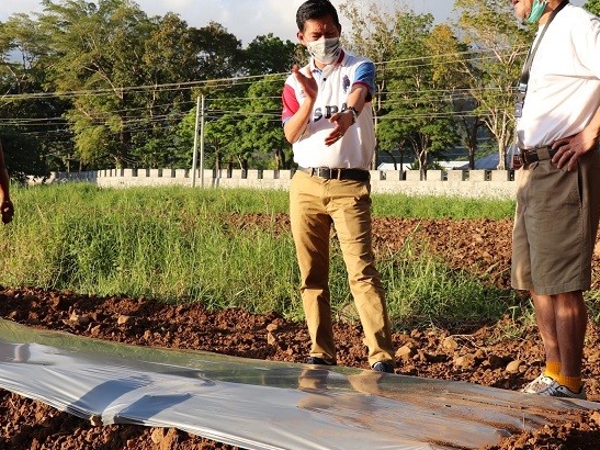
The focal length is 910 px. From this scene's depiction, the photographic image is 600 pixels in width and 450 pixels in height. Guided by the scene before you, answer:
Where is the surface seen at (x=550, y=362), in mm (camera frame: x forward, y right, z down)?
(3277, 909, 500)

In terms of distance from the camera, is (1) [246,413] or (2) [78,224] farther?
(2) [78,224]

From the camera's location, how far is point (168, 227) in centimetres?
781

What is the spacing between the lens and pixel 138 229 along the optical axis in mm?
7770

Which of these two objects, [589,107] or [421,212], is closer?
[589,107]

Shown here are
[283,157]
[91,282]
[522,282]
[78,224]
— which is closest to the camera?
[522,282]

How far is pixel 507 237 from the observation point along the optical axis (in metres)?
9.32

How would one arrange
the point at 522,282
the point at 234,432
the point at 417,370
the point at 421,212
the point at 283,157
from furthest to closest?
the point at 283,157 → the point at 421,212 → the point at 417,370 → the point at 522,282 → the point at 234,432

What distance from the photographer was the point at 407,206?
51.3 feet

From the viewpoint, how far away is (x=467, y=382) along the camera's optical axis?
3.57 m

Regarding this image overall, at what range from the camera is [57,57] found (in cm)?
5211

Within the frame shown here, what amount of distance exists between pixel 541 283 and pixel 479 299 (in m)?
2.30

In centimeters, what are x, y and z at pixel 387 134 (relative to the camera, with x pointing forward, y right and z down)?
(3934, 382, -393)

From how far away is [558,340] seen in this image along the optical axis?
3201 mm

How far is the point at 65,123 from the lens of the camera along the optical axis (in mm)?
52843

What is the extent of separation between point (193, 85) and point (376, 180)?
54.7 ft

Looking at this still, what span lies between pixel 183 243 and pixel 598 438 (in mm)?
5136

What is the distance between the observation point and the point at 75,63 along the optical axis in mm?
47576

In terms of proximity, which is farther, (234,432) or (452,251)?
(452,251)

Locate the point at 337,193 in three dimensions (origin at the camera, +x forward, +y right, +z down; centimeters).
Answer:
(388, 16, -13)

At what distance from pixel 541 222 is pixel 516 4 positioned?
852 millimetres

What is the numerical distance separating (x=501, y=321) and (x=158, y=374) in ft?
7.29

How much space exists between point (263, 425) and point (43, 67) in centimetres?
5274
